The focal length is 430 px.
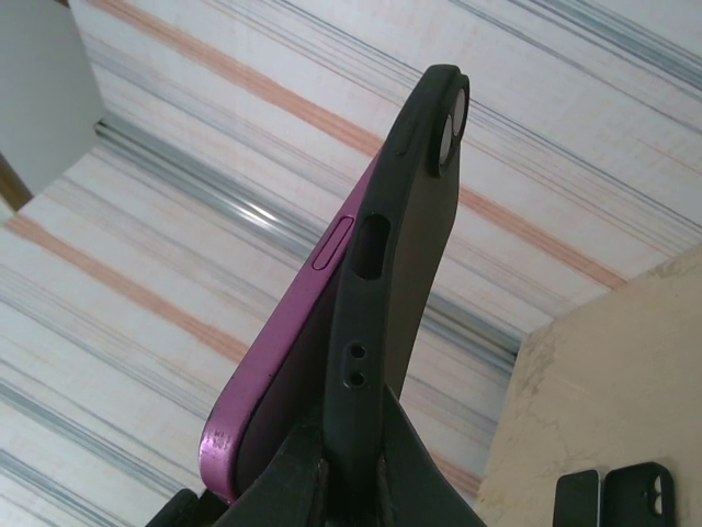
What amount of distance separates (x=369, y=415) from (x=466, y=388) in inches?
31.39

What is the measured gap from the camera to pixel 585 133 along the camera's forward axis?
46.2 cm

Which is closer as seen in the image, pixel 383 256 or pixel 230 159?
pixel 383 256

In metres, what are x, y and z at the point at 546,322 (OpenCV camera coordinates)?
(0.344, 0.106, 0.747)

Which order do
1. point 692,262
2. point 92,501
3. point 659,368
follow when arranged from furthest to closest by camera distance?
point 92,501, point 692,262, point 659,368

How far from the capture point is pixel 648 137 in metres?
0.434

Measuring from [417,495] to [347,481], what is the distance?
16 mm

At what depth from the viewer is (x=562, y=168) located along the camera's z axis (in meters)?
0.507

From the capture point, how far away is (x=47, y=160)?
1891mm

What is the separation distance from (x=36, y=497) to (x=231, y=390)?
28.92 inches

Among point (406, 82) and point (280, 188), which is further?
point (280, 188)

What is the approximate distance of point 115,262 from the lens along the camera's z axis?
781 millimetres

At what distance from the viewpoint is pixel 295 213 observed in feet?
2.761

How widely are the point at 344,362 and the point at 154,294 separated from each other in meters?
0.776

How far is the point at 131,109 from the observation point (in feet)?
2.708

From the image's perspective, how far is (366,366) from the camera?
76 mm

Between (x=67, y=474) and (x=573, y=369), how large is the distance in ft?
2.446

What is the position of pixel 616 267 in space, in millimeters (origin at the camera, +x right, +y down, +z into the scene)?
(365, 9, 582)

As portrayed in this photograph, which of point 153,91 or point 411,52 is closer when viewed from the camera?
point 411,52

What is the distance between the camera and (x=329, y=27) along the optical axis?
50.5cm

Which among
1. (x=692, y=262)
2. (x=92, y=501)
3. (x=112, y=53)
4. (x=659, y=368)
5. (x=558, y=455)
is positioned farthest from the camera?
(x=112, y=53)

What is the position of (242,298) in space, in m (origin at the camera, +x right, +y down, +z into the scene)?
(-0.195, 0.069, 0.800)

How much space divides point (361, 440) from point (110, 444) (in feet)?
2.404
